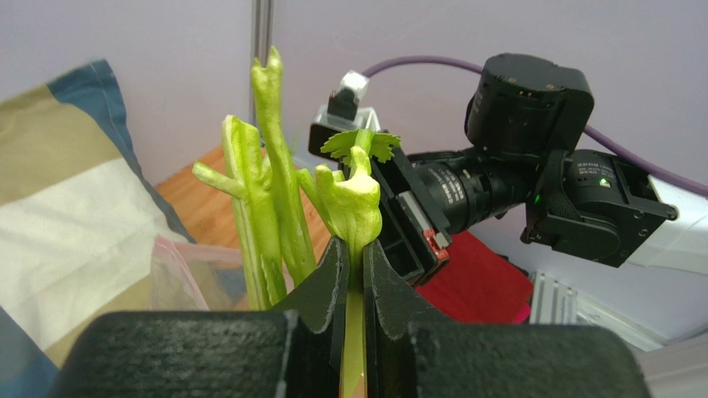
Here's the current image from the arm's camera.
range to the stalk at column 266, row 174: 14 cm.
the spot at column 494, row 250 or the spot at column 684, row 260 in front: The spot at column 684, row 260.
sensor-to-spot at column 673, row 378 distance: 37 cm.
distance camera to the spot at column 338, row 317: 7 cm.
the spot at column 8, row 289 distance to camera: 33 cm.
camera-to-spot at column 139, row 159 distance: 62 cm.
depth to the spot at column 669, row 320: 69 cm.
